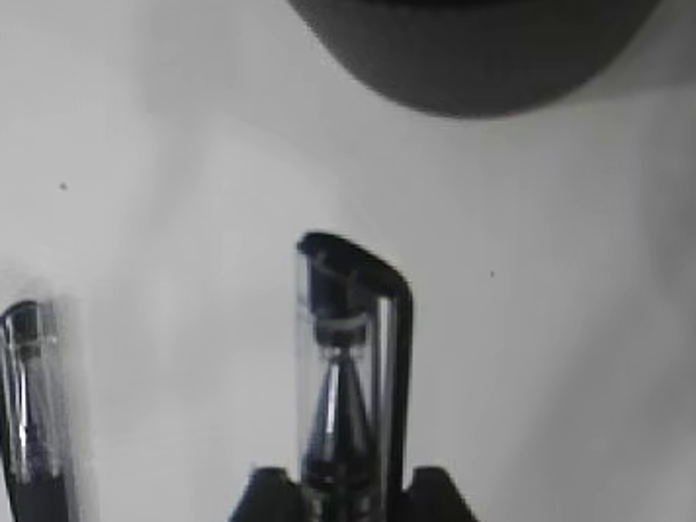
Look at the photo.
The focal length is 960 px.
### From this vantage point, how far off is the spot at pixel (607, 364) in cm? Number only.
20

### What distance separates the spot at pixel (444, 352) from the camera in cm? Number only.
21

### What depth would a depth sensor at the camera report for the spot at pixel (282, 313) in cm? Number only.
21

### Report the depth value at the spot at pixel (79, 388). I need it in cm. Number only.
22

